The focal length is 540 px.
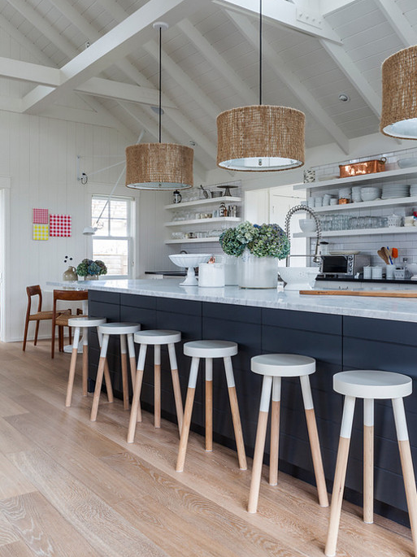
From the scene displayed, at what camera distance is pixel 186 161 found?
4405 millimetres

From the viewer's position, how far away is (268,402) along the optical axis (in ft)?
7.62

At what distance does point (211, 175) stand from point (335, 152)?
2439mm

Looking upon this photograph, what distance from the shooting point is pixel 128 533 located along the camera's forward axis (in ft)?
7.03

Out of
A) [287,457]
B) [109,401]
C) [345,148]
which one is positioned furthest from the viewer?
[345,148]

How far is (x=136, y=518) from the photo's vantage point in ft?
7.42

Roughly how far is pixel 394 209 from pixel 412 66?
3465mm

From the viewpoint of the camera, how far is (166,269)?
874cm

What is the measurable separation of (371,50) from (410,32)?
48 centimetres

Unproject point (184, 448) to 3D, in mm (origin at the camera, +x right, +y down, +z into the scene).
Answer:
(-126, 878, 2787)

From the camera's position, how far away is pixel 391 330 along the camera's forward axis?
86.9 inches

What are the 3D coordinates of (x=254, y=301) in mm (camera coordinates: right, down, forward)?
(221, 109, 2572)

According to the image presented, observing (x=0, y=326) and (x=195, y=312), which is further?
(x=0, y=326)

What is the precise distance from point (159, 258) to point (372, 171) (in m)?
4.05

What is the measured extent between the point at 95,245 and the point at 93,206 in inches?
22.8

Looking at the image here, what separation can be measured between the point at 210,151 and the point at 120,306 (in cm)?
398

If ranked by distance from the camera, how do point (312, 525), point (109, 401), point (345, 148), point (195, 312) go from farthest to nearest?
point (345, 148) > point (109, 401) > point (195, 312) > point (312, 525)

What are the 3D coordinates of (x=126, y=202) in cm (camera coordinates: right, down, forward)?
(-127, -119, 844)

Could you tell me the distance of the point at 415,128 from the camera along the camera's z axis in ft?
9.02

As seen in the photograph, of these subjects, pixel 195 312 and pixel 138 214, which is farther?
pixel 138 214

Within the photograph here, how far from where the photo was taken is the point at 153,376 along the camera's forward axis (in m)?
3.85

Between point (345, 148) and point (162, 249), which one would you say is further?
point (162, 249)

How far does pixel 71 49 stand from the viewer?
702 centimetres
